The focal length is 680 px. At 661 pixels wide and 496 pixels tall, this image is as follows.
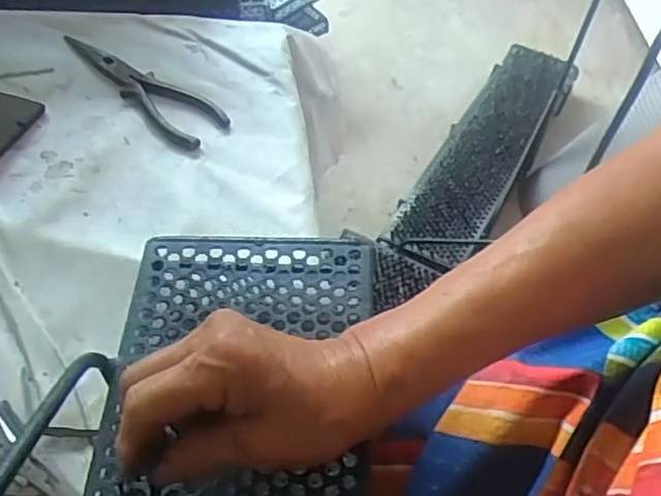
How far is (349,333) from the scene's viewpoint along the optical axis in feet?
1.132

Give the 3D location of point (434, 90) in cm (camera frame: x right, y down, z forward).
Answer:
(22.9, -34.8, 150.3)

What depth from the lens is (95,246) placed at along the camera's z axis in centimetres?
50.9

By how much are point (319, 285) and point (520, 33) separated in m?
1.386

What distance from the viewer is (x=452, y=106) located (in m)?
1.472

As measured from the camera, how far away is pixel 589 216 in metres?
0.320

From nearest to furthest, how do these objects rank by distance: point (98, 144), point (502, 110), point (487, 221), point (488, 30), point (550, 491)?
point (550, 491), point (98, 144), point (487, 221), point (502, 110), point (488, 30)

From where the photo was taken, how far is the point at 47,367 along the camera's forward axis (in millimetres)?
455

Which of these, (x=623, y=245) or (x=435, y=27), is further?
(x=435, y=27)

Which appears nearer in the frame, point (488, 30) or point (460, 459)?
point (460, 459)

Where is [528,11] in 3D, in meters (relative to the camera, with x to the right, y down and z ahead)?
(0.480, -0.571, 1.645)

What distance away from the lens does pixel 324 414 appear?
11.80 inches

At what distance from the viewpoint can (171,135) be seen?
583mm

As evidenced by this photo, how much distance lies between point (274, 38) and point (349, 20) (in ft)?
3.486

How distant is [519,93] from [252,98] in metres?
0.856

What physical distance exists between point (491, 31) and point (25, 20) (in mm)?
1211

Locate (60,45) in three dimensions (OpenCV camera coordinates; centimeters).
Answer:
(-25.9, -19.5, 65.3)

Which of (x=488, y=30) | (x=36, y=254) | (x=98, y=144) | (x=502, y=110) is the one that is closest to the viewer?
(x=36, y=254)

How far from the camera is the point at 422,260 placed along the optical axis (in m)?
1.109

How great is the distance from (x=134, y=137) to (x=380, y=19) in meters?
1.222

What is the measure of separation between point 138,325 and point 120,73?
12.30 inches

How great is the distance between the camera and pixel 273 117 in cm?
60.3
